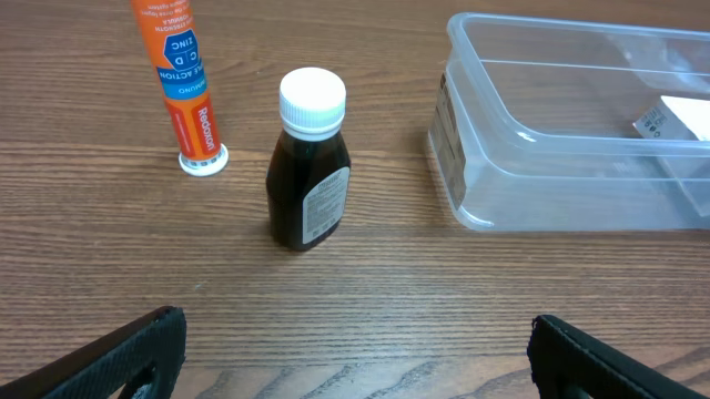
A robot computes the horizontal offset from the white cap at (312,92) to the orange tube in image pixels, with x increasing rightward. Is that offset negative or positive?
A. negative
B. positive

A. negative

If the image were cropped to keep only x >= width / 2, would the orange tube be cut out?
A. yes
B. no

A. yes

